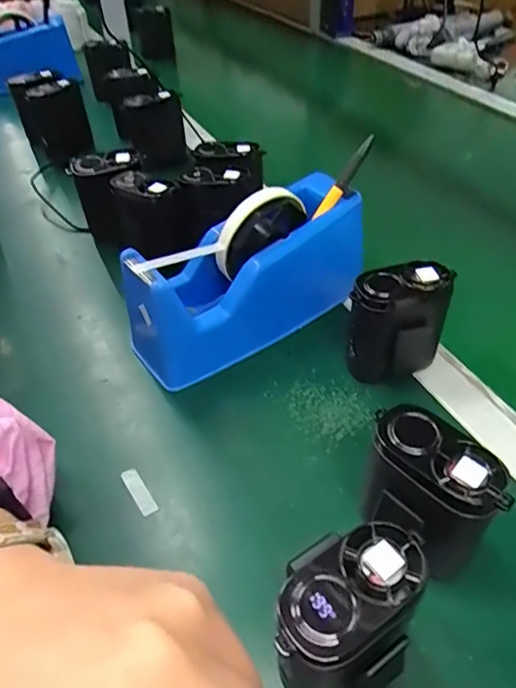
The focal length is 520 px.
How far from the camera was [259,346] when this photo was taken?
42.2 centimetres

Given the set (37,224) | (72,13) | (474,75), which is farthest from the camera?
(72,13)

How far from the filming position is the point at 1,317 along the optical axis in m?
0.46

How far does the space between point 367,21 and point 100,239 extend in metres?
1.06

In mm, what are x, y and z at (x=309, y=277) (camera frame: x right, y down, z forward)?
(42, -54, 422)

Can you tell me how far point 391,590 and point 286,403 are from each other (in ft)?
0.60

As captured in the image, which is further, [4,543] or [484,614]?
[484,614]

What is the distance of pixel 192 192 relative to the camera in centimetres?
48.2

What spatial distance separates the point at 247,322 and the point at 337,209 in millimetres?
116

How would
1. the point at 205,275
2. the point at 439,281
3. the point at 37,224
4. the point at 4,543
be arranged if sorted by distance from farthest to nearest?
the point at 37,224, the point at 205,275, the point at 439,281, the point at 4,543

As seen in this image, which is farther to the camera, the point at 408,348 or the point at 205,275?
the point at 205,275

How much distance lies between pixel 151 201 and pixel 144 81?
364mm

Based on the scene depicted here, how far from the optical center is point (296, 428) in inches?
14.53

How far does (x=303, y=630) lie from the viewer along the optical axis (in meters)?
0.20

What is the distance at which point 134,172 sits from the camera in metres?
0.51

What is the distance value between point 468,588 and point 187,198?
15.03 inches

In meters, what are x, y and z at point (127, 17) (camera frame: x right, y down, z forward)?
(-0.275, -0.688, 1.091)

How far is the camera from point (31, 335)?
0.43m

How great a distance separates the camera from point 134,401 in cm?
39.4

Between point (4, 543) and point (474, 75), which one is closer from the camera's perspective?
point (4, 543)

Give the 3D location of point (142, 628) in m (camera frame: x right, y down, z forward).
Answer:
(-0.029, 0.072, 0.131)

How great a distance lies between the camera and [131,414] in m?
0.39

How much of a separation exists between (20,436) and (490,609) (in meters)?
0.27
